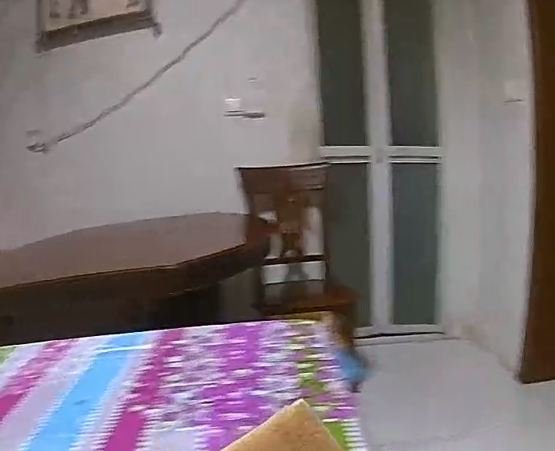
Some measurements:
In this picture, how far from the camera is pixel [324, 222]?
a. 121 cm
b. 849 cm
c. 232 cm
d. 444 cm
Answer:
c
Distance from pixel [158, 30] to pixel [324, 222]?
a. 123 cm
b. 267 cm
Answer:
a
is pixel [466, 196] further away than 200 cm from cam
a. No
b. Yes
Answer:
b
